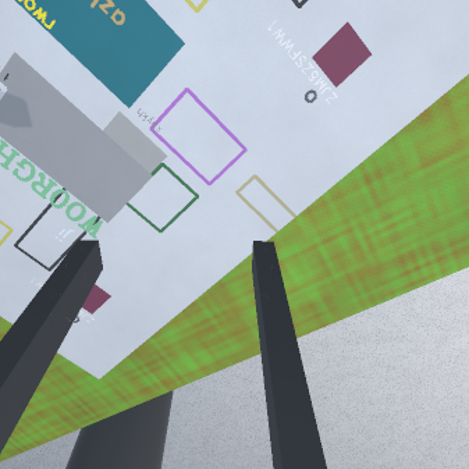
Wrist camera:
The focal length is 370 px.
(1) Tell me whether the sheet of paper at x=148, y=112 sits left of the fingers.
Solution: yes
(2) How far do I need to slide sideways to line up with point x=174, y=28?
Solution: left 0.4cm
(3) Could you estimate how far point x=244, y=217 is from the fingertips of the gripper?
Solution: 6.4cm
